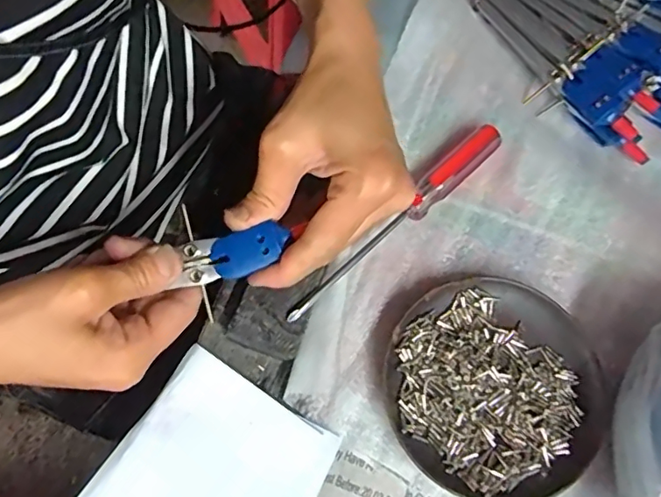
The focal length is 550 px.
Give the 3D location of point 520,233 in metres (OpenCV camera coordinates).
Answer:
(0.120, -0.009, 0.352)

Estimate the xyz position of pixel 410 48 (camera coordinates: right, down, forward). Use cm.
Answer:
(5.6, -14.0, 38.8)

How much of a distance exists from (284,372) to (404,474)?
0.085 metres

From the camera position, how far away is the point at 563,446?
29.9 centimetres

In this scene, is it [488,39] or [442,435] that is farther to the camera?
[488,39]

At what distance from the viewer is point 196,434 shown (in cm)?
30.2

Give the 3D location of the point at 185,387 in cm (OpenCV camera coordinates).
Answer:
(-8.3, 7.9, 30.9)

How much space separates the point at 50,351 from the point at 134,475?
0.104 m

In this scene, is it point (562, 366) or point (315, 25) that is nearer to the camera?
point (315, 25)

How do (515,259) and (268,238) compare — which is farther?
(515,259)

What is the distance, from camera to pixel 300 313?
1.004 feet

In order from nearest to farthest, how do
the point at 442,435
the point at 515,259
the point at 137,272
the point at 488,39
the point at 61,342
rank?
the point at 61,342 < the point at 137,272 < the point at 442,435 < the point at 515,259 < the point at 488,39

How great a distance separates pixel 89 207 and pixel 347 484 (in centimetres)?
22.8

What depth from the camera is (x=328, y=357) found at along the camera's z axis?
29.7 cm

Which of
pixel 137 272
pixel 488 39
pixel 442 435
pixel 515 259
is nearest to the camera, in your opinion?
pixel 137 272

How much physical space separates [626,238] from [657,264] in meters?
0.023

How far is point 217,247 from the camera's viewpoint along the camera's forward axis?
269 millimetres

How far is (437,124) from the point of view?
1.233ft

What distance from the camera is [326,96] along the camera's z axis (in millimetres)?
252

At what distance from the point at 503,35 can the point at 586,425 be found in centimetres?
26.0

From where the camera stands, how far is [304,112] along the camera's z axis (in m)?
0.251

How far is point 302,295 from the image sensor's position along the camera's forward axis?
0.312 metres

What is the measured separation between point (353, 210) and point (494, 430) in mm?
150
